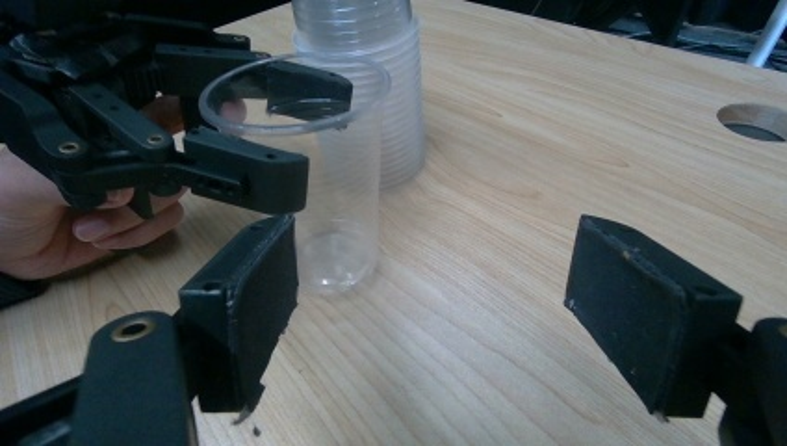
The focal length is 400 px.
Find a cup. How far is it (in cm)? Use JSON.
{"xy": [329, 134], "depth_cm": 14.6}
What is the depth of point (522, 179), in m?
0.256
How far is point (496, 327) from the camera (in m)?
0.186
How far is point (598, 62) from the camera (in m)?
0.357
